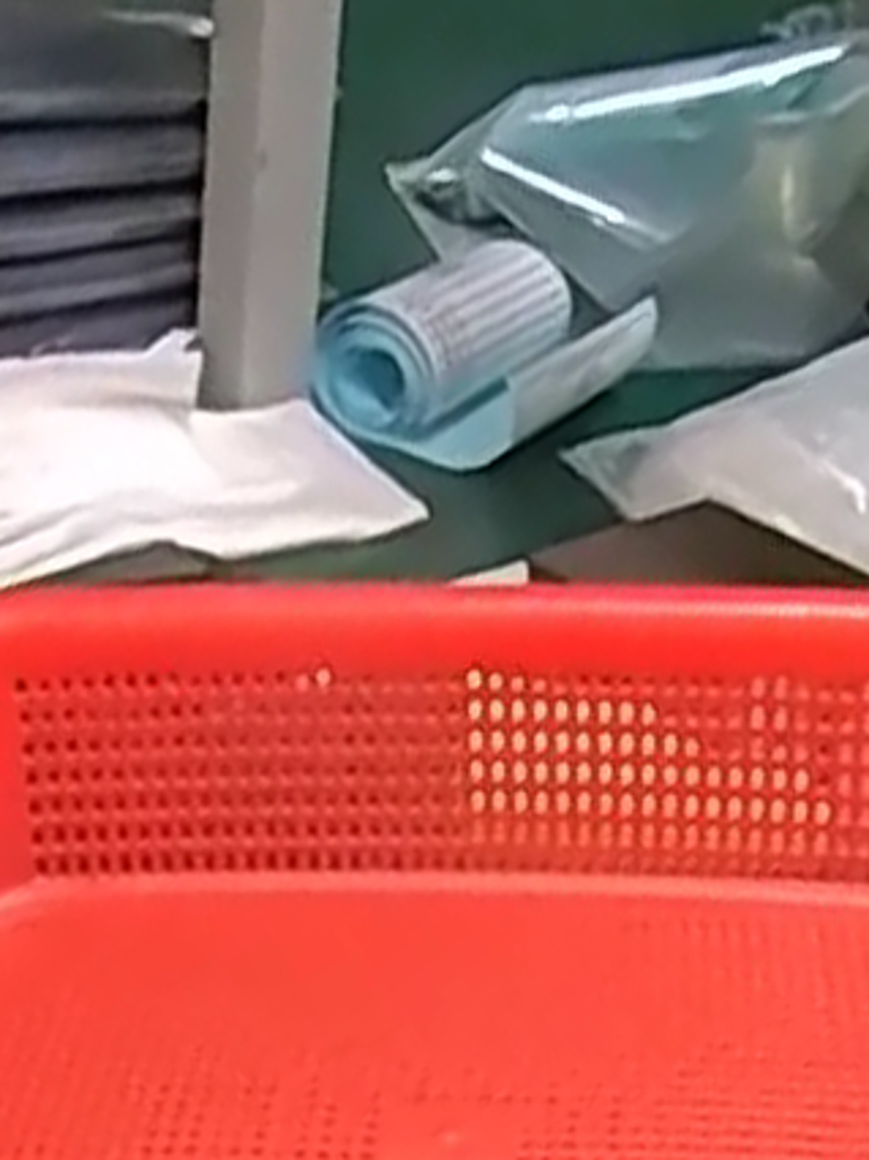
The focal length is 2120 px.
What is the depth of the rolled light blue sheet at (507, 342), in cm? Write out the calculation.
Opposite edges: (341, 429), (652, 297)
Physical size ~ 12.0 cm
Size in pixels = sqrt((652 - 341)**2 + (429 - 297)**2) = 338 px
Distance = focal length * physical size / size in pixels = 2120 * 12.0 / 338 = 75.3 cm
